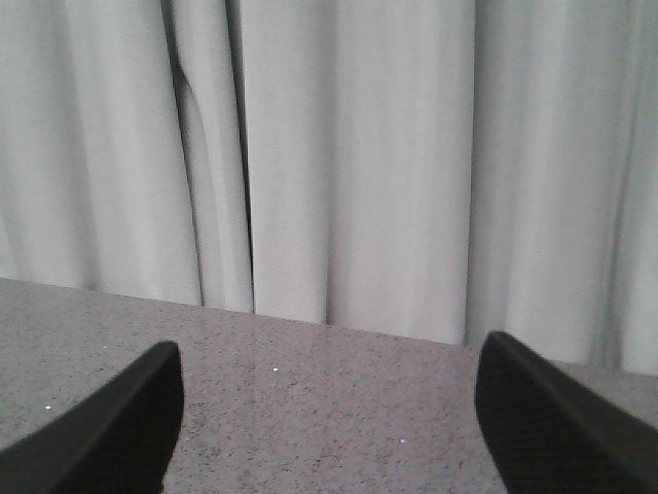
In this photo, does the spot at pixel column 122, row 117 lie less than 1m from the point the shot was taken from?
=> Yes.
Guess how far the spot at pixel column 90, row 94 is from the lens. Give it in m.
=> The spot at pixel column 90, row 94 sits about 0.645m away.
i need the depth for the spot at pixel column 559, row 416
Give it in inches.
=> Approximately 3.2in.
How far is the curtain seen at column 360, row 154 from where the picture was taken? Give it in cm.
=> Somewhere near 58.7cm.
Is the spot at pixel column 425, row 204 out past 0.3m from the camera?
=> Yes.
